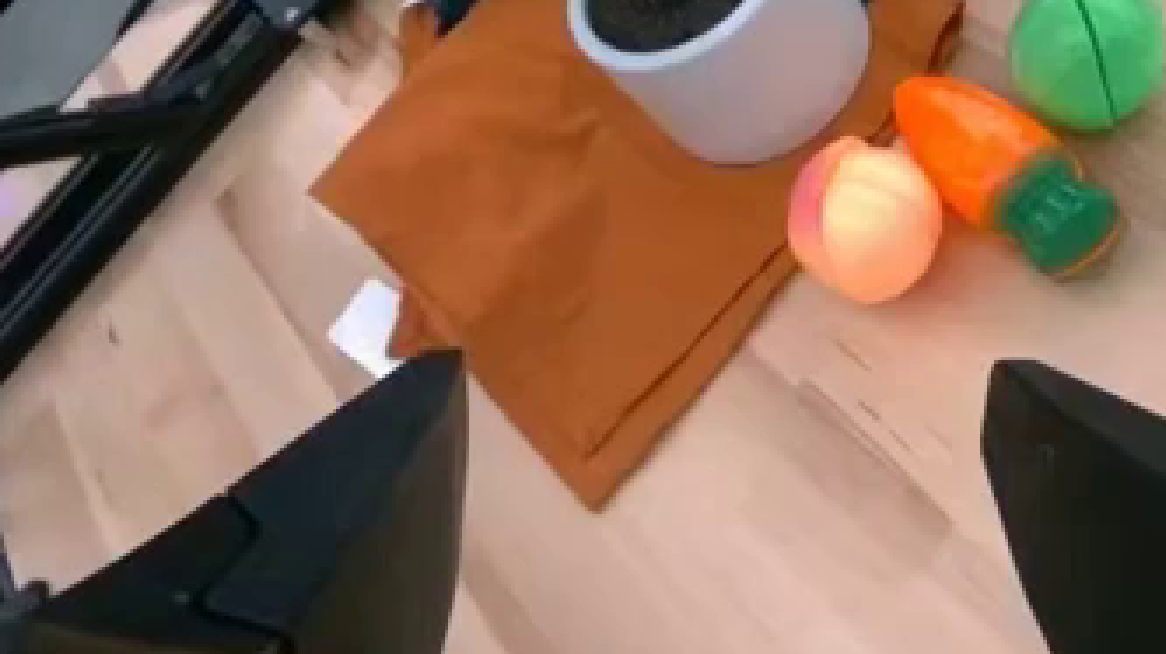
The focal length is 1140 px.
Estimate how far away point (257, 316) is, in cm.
56.7
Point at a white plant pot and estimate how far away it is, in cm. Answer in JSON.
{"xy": [719, 15], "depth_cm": 40.0}
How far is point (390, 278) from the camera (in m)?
0.528
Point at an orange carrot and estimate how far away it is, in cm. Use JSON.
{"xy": [996, 148], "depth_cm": 35.6}
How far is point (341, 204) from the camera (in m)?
0.526
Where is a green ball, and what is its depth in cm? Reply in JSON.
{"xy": [1090, 47], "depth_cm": 34.9}
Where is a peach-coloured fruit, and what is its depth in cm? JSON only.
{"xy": [859, 222], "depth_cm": 36.2}
